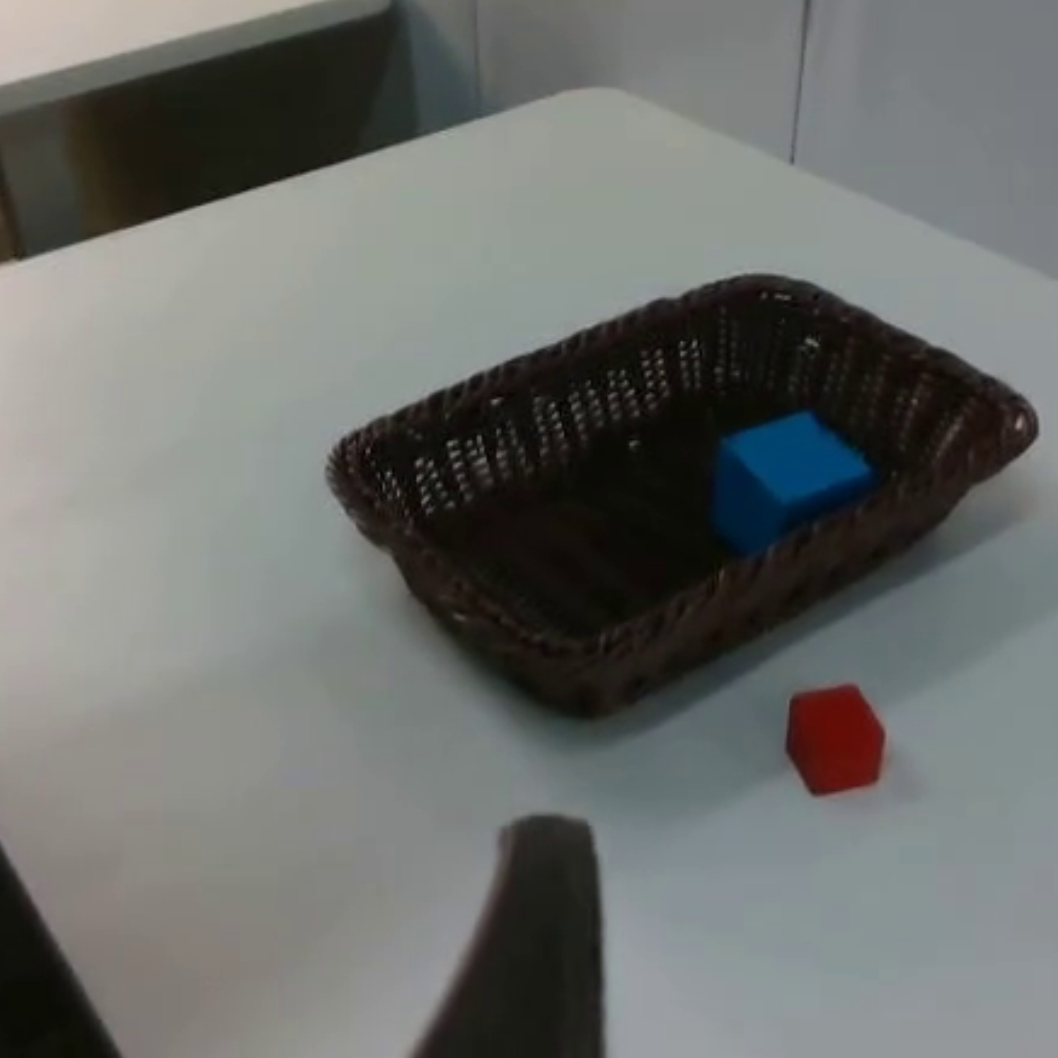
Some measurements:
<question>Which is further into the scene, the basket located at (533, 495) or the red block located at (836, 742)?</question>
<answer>The basket is further.</answer>
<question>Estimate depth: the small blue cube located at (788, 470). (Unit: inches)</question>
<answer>Close to 25.4 in.</answer>
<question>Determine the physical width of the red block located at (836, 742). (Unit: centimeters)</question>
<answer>3.8 cm, roughly.</answer>
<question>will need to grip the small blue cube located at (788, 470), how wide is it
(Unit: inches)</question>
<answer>2.6 in</answer>
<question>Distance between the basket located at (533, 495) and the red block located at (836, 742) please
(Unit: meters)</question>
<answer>Somewhere around 0.216 m.</answer>
